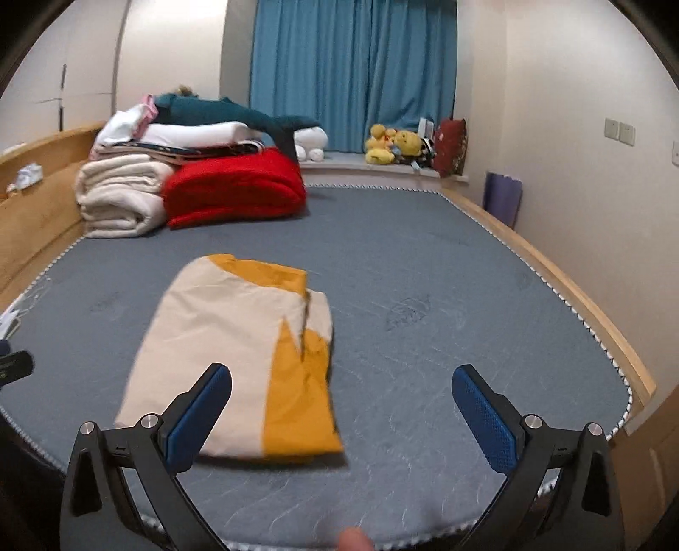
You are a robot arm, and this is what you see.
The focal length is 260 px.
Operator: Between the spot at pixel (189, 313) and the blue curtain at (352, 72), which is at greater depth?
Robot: The blue curtain at (352, 72)
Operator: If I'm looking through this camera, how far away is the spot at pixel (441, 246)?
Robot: ~0.862 meters
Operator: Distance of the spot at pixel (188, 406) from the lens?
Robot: ~0.076 meters
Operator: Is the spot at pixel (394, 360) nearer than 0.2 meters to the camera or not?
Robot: No
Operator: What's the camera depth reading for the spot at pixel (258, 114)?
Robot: ~0.889 meters
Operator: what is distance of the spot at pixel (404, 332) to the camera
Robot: ~0.500 meters
